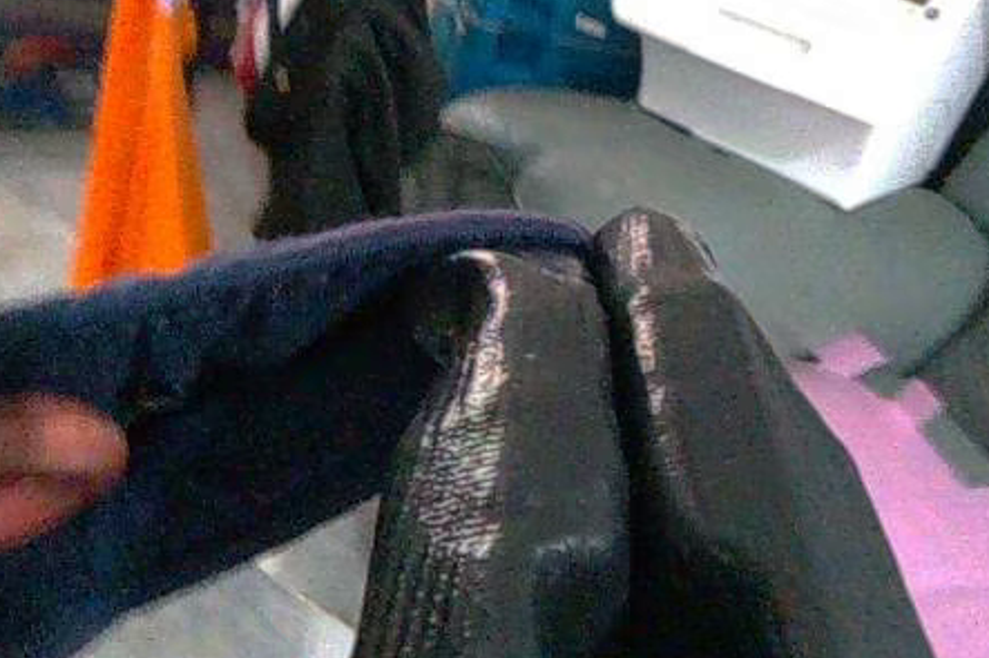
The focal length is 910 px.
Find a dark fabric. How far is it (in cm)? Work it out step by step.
Position in the image: (342, 112)
Opposite edges: (251, 99), (445, 88)
Span in the image = sqrt((445 - 251)**2 + (99 - 88)**2) = 194 px
Physical span ~ 17.6 cm
Depth = focal length * physical span / span in the image = 910 * 17.6 / 194 = 82.6 cm
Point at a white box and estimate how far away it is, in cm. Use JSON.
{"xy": [824, 47], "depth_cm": 88.9}
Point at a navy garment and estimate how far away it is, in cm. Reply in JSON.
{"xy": [264, 375], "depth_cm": 12.7}
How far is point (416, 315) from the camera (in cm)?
9.6
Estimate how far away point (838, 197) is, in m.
0.938
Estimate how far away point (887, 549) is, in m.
0.064
